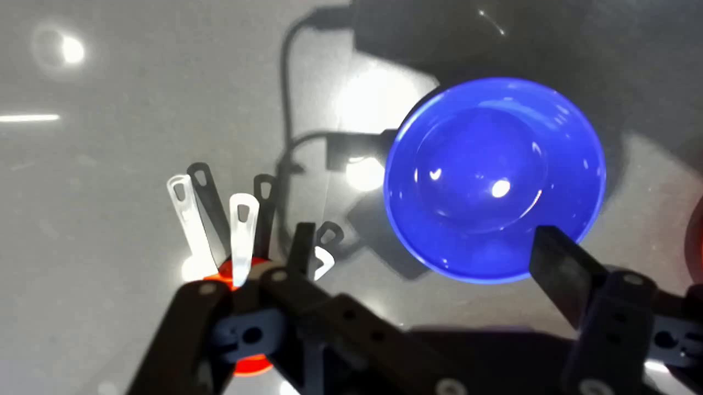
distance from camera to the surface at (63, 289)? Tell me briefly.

Looks like 39.7 cm.

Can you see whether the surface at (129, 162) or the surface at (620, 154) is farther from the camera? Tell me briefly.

the surface at (129, 162)

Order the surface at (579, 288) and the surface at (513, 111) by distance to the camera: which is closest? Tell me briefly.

Looks like the surface at (579, 288).

